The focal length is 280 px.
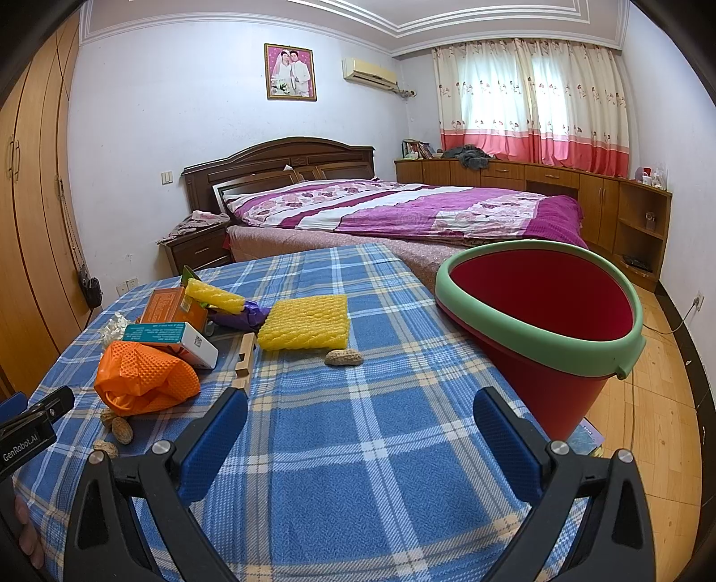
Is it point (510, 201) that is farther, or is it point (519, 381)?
point (510, 201)

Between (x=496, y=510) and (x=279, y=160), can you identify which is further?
(x=279, y=160)

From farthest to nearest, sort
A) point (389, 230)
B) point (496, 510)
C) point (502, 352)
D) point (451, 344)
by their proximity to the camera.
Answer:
1. point (389, 230)
2. point (451, 344)
3. point (502, 352)
4. point (496, 510)

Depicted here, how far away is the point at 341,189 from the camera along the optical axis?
2094mm

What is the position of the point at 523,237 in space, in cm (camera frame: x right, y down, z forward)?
(42.1, -18.8, 59.5)

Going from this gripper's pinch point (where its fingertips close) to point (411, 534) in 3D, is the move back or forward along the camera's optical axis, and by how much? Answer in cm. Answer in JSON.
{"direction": "back", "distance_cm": 3.8}

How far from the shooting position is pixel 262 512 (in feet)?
0.341

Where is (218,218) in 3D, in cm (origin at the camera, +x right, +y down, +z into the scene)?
(-97.2, -64.3, 164.5)

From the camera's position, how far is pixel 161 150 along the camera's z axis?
4.423ft

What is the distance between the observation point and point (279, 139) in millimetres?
1986

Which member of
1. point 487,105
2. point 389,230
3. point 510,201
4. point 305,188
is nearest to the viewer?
point 389,230

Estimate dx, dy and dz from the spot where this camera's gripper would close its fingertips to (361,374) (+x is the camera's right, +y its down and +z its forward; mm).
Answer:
(1, 9, 66)

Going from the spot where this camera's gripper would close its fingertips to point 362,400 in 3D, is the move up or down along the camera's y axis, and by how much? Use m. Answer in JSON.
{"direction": "down", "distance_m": 0.021}

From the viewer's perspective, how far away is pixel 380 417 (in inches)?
6.23

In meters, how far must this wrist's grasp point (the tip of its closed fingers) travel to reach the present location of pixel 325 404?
0.053

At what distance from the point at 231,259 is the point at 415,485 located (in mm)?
1879

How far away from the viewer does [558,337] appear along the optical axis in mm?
157

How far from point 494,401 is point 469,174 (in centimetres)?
324.5

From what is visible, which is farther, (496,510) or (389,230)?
(389,230)

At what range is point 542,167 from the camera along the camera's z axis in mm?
2074

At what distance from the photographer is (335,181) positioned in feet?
7.563

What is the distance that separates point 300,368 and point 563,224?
0.936 metres

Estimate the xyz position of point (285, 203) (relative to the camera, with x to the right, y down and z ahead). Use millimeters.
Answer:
(-507, -743, 1747)

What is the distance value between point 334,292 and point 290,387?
16.0cm

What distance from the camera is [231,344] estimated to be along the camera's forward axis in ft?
0.801

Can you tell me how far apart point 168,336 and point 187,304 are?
5.2 cm

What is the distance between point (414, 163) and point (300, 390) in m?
3.570
